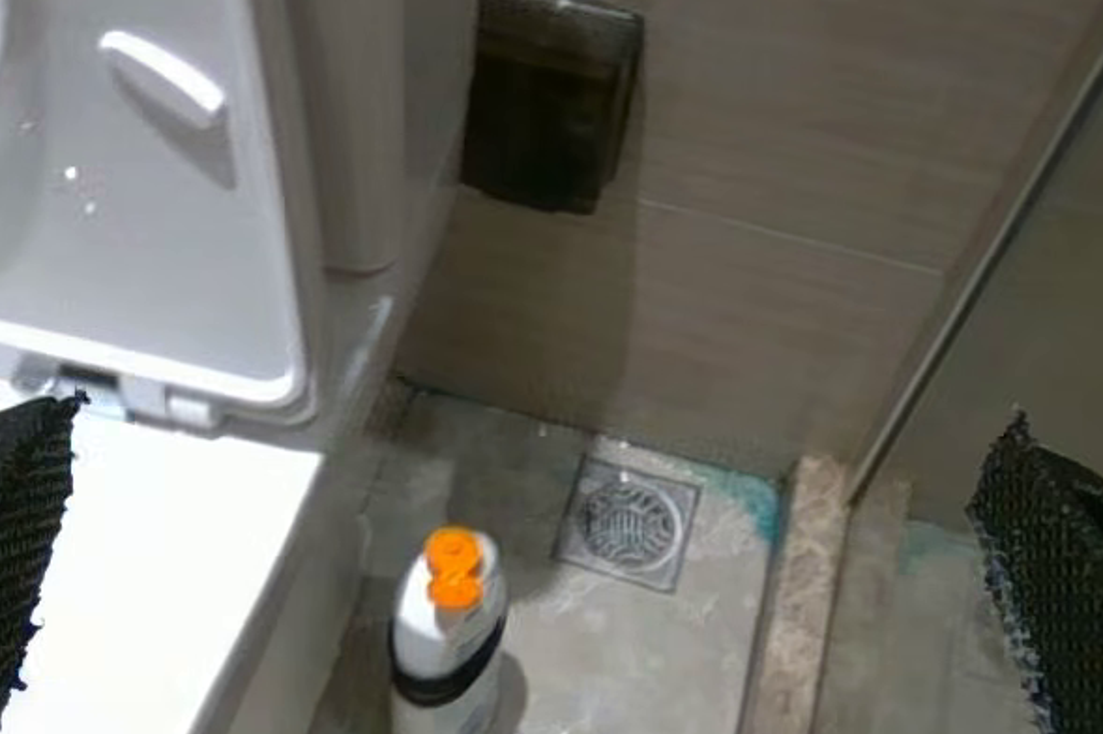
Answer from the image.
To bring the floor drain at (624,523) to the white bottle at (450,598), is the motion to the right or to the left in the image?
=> Left.
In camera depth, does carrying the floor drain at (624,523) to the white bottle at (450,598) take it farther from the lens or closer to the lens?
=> Closer.
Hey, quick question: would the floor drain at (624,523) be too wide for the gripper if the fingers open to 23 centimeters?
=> No.
